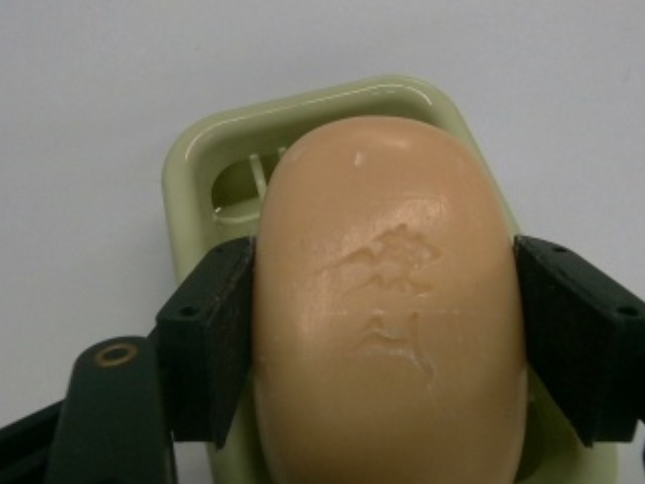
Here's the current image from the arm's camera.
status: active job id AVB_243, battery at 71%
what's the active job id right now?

AVB_243

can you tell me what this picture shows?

a dark gripper is holding a tan bar of soap over a pale green soap dish on a light, plain surface.

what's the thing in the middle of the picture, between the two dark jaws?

a tan bar of soap

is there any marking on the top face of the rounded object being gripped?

yes, it has worn, engraved marks that look like lettering pressed into its surface.

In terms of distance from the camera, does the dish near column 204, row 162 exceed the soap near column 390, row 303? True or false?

true

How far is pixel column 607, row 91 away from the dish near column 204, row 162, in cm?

15.2

